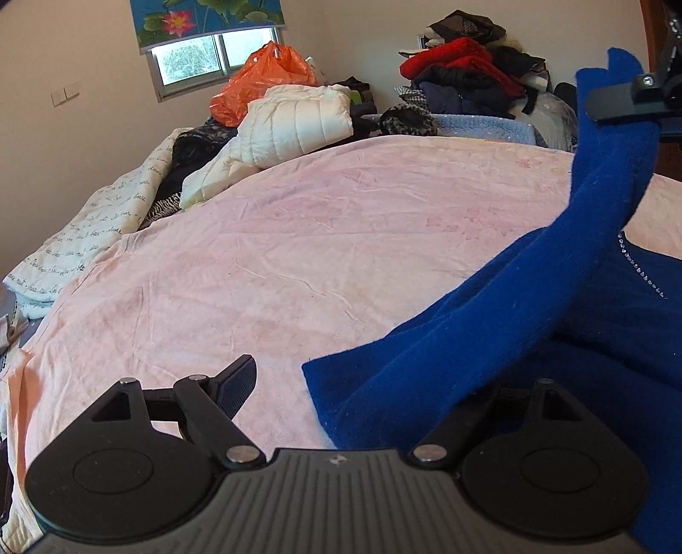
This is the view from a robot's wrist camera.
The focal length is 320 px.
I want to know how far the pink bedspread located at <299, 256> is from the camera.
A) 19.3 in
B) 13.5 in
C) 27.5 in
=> B
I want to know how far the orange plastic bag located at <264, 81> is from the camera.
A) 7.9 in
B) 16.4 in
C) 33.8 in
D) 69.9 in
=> C
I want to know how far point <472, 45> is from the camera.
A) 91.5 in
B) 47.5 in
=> B
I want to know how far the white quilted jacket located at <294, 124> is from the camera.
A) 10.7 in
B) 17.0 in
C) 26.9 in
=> C
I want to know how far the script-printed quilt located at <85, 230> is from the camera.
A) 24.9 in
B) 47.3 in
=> A
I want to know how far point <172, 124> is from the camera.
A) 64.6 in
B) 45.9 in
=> A
